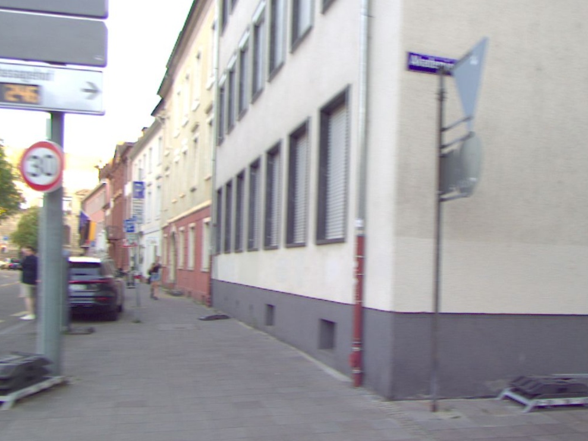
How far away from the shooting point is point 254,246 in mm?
13248

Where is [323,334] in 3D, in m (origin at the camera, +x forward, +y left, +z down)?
(8.80, -0.45, 1.68)

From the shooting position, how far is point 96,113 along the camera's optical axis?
291 inches

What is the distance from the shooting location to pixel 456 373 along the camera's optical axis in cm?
653

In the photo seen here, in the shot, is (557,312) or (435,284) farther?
(557,312)

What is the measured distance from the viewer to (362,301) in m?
7.12

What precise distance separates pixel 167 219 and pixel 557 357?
2668 centimetres

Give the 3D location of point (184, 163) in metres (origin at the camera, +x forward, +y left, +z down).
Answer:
(26.85, 4.86, -2.42)

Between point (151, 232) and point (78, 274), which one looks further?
point (151, 232)

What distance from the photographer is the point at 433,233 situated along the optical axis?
631 centimetres

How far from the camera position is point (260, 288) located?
41.5 ft

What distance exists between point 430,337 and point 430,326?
10.6 inches

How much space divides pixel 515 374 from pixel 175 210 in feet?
80.3

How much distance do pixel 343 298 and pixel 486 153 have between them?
2.59m

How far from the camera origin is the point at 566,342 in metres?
6.84

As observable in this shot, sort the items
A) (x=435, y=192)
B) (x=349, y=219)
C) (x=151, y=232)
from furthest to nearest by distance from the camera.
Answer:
(x=151, y=232), (x=349, y=219), (x=435, y=192)

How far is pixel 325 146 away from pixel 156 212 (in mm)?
30971

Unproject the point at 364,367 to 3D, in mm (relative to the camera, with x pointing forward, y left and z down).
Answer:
(6960, -855, 1713)

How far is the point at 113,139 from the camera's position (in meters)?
59.6

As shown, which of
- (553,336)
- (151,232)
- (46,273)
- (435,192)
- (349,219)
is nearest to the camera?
(435,192)

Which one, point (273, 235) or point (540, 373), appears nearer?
point (540, 373)

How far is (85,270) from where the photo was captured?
48.6ft

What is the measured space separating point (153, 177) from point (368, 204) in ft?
114
